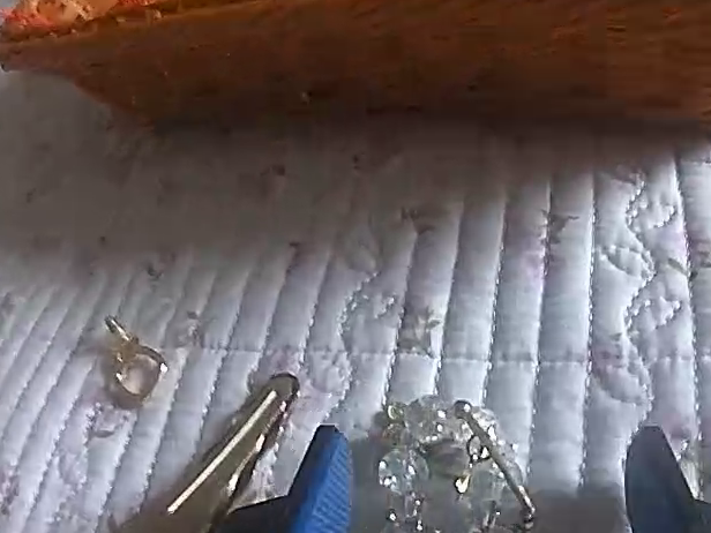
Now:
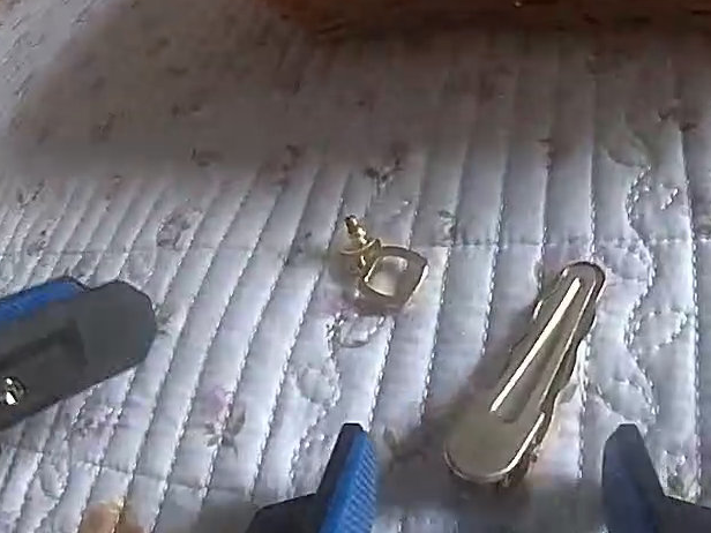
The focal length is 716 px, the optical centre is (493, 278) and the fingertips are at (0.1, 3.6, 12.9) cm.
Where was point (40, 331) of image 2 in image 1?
out of view
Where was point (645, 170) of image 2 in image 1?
[371, 276]
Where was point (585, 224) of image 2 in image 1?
[301, 333]
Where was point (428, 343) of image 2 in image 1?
[156, 439]
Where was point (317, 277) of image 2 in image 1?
[91, 368]
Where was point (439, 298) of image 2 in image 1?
[171, 397]
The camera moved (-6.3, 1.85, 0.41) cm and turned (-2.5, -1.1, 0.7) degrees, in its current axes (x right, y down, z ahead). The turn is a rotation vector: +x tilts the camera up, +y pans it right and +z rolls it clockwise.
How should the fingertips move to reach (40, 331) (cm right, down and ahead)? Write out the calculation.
Match in image 1: out of view, so can't triangulate
Depth by eye ≈ 11.4 cm
Right of the camera ≈ -8.5 cm
Down from the camera ≈ 1.0 cm
From the fingertips = (right, down, depth) - fingertips = (-8.5, 1.0, 11.4) - (0.1, 3.6, 12.9) = (-8.6, -2.6, -1.5) cm
Would the fingertips close on that exact spot? no
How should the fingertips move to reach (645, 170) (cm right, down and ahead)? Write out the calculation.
Match in image 1: (371, 276)
Lens distortion: small
Corrected for the turn = (371, 276) rotated by (2.5, 1.1, -0.7) degrees = (385, 246)
Shift in x = 385 - 645 = -260 px
Pixels from centre = 385 - 493 = -108 px
Depth = (focal length * move right - pixels from centre * move ahead) / shift = (716 * (-6.3) - (-108) * 0.41) / (-260) = (-4510.8 - (-44.28)) / (-260) = -4466.52 / (-260) = 17.2 cm
Right of the camera = (x - centre x) * depth / focal length = (645 - 493) * 17.2 / 716 = 3.7 cm
Down from the camera = (y - centre y) * depth / focal length = (170 - 278) * 17.2 / 716 = -2.6 cm
From the fingertips = (right, down, depth) - fingertips = (3.7, -2.6, 17.2) - (0.1, 3.6, 12.9) = (3.6, -6.2, 4.3) cm
Would the fingertips close on that exact spot? no
